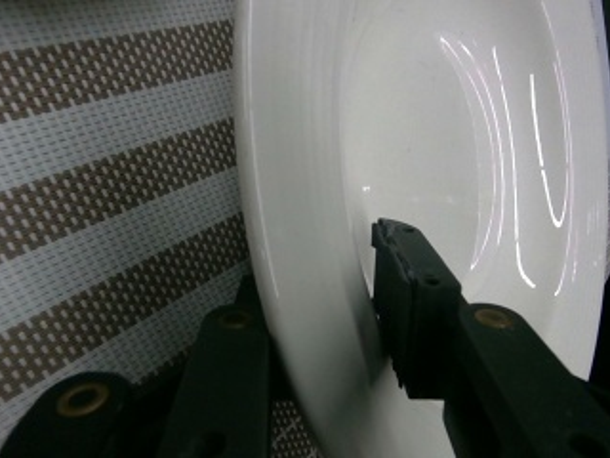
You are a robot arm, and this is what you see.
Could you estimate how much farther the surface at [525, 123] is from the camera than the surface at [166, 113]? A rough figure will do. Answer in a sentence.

It's 8 cm farther away.

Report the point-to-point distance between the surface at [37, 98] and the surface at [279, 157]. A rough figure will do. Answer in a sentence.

That's roughly 5 cm.

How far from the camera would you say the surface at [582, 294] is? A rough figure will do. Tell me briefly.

17 cm or so.

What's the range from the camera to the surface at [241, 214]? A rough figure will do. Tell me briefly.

About 10 cm.

